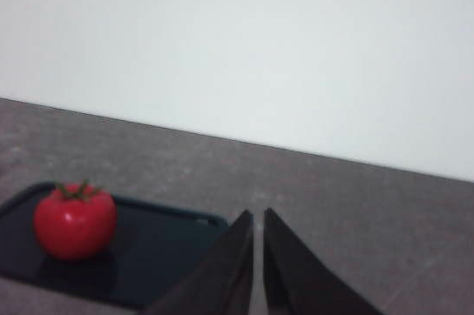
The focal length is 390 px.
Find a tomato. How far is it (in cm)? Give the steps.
Position in the image: (73, 220)
Opposite edges: (70, 185), (80, 259)
Size in pixels = √((80 − 70)² + (259 − 185)²) = 75 px
Physical size ≈ 7.8 cm
Distance = focal length × physical size / size in pixels = 390 × 7.8 / 75 = 40.6 cm
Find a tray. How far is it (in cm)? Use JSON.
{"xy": [159, 243], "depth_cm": 45.2}
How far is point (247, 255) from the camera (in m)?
0.10
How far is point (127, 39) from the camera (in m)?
0.74
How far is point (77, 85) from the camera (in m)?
0.80
